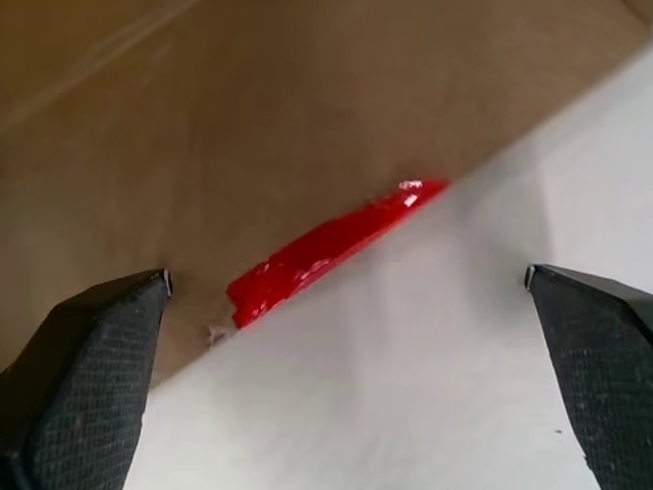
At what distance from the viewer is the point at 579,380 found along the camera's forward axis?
86 millimetres

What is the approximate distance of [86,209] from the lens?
0.349ft

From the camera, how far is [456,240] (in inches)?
4.19

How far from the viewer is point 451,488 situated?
4.40 inches

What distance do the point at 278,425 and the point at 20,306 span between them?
2.27 inches

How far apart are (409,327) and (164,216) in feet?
0.182

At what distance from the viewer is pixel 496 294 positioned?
0.110 m

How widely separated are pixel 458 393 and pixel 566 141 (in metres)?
0.057

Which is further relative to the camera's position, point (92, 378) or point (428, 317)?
point (428, 317)

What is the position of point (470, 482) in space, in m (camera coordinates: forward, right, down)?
(0.111, 0.031, 0.051)

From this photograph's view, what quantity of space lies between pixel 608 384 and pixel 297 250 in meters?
0.058

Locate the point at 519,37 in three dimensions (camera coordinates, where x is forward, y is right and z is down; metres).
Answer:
(0.108, 0.040, -0.043)

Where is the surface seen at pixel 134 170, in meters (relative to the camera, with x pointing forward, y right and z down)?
(0.107, -0.039, -0.015)

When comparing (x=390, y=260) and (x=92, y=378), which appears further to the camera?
(x=390, y=260)

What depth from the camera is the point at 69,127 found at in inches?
4.22

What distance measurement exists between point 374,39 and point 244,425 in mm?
84

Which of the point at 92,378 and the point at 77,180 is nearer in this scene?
the point at 92,378

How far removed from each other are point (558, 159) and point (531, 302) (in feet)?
0.100

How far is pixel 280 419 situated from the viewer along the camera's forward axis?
109 millimetres

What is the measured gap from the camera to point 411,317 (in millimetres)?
111

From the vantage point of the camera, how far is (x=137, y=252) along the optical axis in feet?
0.345
